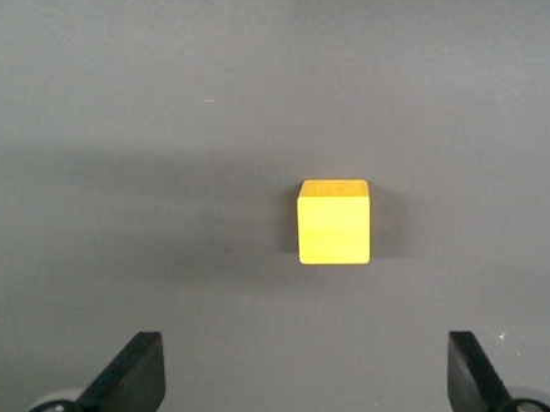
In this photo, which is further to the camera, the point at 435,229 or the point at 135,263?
the point at 135,263

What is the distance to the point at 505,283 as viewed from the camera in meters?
0.39

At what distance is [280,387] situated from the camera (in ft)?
1.45

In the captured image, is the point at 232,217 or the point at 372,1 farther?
the point at 232,217

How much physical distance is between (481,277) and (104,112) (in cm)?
33.2

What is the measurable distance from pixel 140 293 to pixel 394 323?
217mm

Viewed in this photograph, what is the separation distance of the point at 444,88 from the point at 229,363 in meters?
0.30

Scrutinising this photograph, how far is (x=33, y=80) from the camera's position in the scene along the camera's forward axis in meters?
0.39

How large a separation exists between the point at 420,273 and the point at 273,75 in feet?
0.65

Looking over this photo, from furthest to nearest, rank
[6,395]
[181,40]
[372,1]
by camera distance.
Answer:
[6,395]
[181,40]
[372,1]

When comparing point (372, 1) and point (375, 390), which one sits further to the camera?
point (375, 390)

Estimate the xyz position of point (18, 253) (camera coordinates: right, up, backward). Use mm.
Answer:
(-215, -39, -436)

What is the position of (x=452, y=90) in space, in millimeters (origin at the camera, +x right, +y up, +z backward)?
(135, 87, -351)

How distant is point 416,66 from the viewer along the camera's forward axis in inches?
13.78

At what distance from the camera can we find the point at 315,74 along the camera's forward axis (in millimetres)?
362

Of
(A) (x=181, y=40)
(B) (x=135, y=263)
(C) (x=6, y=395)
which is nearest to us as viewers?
(A) (x=181, y=40)

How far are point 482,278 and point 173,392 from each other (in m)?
0.29

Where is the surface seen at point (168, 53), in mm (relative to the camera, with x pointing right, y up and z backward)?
(-80, 116, -372)

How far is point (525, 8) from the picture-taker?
32.8cm

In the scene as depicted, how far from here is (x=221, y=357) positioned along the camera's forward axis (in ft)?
1.45

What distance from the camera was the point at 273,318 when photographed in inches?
16.68

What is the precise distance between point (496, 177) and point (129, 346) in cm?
31.3

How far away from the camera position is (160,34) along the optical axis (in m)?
0.37
